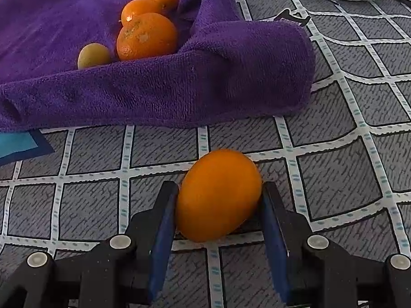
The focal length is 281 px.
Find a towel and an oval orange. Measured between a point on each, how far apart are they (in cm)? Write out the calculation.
Towel: at (104, 78), depth ≈ 14.0 cm
Oval orange: at (219, 195), depth ≈ 10.1 cm
Gap across the image ≈ 7.9 cm
Depth gap = 14.0 - 10.1 = 3.9 cm
Straight-line distance = √(gap across the image² + depth gap²) = √(7.9² + 3.9²) = 8.8 cm
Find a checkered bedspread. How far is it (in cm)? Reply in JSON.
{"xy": [350, 127], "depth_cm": 13.4}
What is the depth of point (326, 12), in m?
0.21
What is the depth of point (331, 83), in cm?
15.2
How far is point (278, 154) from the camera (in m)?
0.14
